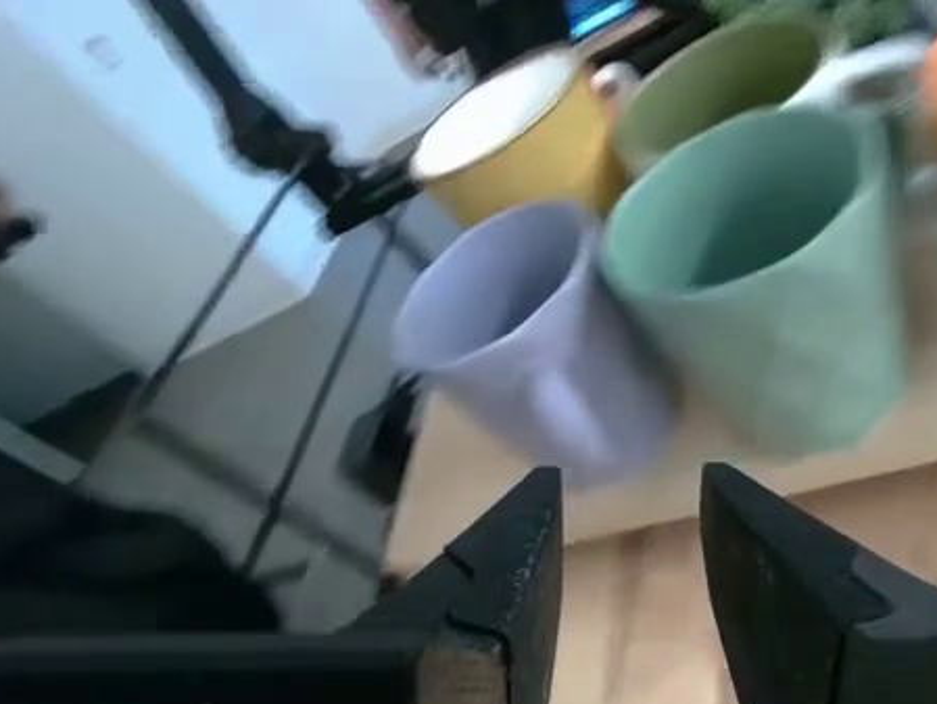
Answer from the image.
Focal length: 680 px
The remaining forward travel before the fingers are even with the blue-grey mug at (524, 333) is 12 cm.
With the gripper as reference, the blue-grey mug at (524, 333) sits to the left.
